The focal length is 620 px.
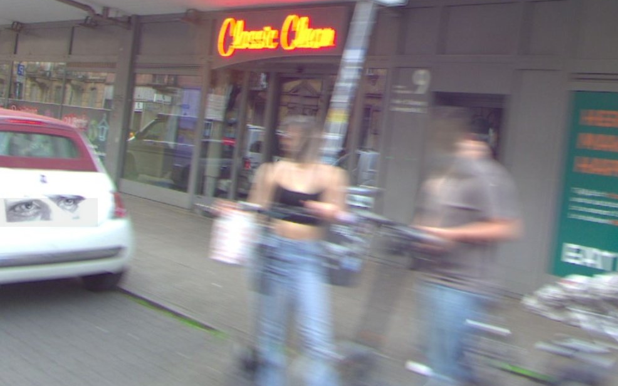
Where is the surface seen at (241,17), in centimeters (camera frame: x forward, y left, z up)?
(1030, 104, 273)

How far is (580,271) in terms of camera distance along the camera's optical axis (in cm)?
614

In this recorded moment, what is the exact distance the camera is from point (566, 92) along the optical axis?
20.5ft

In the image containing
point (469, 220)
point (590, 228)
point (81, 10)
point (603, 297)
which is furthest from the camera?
point (81, 10)

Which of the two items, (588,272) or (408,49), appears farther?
(408,49)

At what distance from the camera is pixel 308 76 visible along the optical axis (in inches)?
395

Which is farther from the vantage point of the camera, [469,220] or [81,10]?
[81,10]

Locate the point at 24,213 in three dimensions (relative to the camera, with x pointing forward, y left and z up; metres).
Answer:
(5.06, 2.05, -0.14)

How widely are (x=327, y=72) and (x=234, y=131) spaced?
7.55 ft

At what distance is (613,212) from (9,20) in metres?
15.1

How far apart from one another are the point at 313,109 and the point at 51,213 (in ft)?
37.0

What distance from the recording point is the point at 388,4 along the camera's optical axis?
419cm

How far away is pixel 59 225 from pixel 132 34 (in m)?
8.19

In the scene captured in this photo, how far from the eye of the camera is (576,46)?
20.4ft

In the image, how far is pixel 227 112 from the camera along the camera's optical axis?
11.4 metres

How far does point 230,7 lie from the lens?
1050 cm

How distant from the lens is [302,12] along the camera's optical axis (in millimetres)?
9262

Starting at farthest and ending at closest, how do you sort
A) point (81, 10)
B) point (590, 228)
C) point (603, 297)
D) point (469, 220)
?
point (81, 10), point (590, 228), point (603, 297), point (469, 220)

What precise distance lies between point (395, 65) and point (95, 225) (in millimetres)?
4284

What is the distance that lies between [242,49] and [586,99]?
5.75 meters

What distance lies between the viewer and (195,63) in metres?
11.3

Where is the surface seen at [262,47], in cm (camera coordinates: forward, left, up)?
(988, 68, 218)

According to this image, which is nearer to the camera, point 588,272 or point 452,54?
point 588,272
